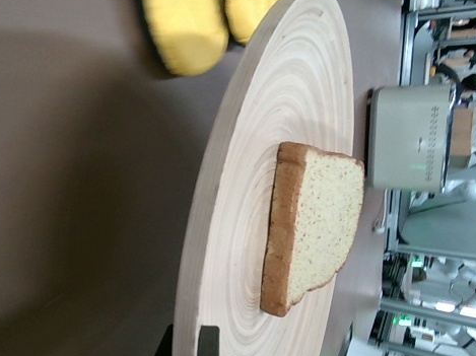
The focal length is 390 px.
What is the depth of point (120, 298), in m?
0.25
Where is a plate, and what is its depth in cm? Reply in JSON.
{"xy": [239, 267], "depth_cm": 21.6}
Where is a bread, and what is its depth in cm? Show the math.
Pixel: (314, 222)
Edge pixels: (303, 296), (323, 151)
Size in pixels = √((323 - 303)² + (296 - 151)²) = 146 px
Actual size ≈ 10.0 cm
Depth = focal length · actual size / size in pixels = 390 · 10.0 / 146 = 26.7 cm
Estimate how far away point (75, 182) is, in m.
0.21
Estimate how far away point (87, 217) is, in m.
0.22
